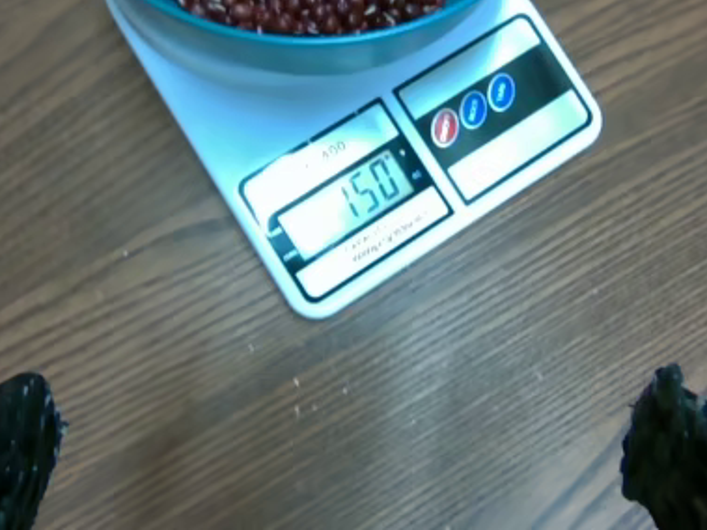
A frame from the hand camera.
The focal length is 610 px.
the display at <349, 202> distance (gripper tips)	15 centimetres
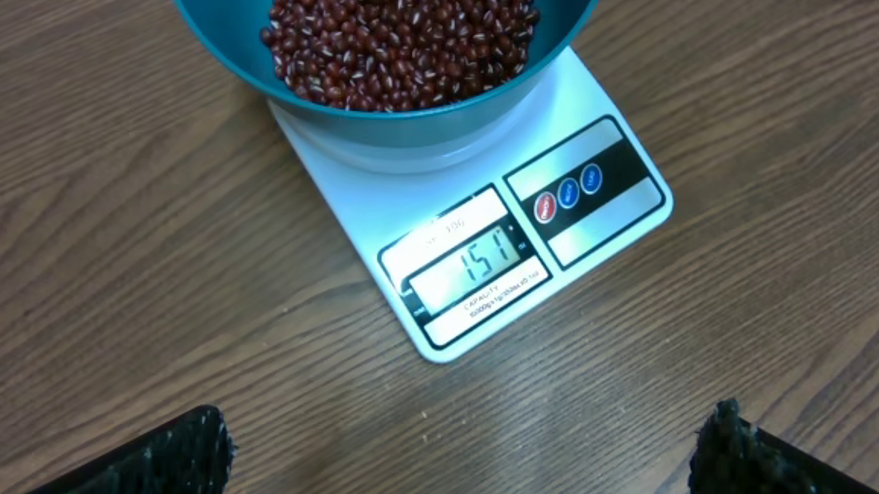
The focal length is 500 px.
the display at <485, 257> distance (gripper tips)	15 centimetres
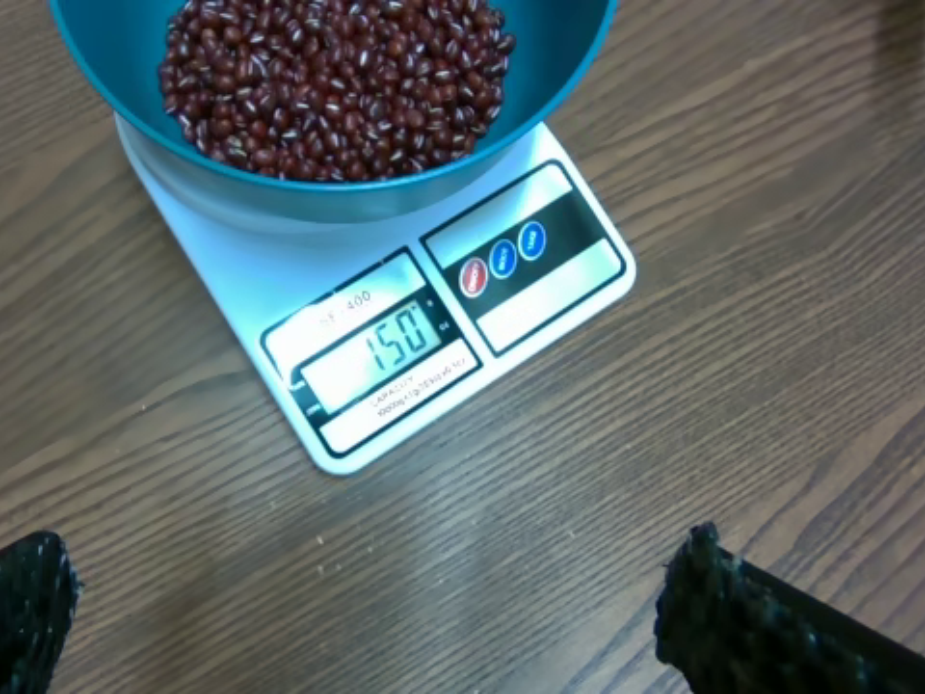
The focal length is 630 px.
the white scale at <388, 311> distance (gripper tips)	15 centimetres
